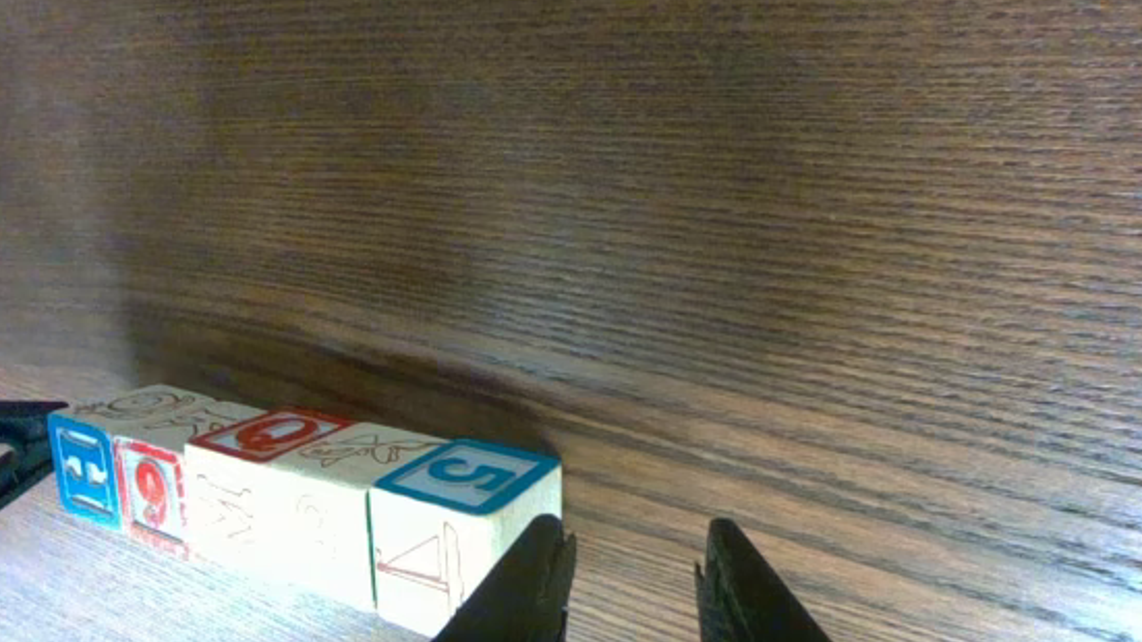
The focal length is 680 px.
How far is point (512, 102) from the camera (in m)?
0.14
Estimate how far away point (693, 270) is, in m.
0.13
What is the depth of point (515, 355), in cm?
15.5
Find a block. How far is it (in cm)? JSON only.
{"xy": [454, 504], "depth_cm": 13.1}
